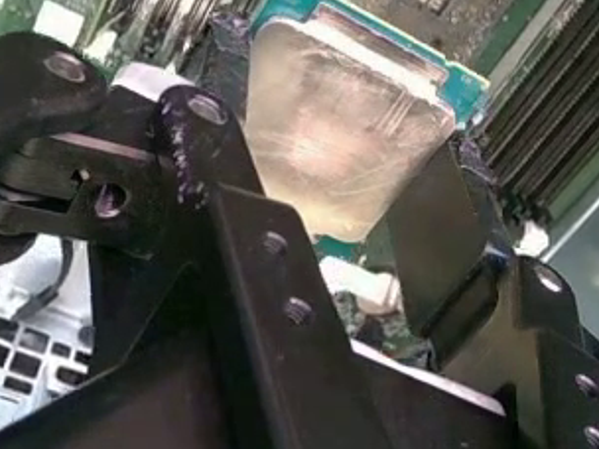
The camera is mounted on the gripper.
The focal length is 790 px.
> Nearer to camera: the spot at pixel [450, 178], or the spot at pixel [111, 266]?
The spot at pixel [111, 266]
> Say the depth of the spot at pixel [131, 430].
Around 6.6 centimetres
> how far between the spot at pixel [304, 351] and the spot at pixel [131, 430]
Around 1.8 centimetres
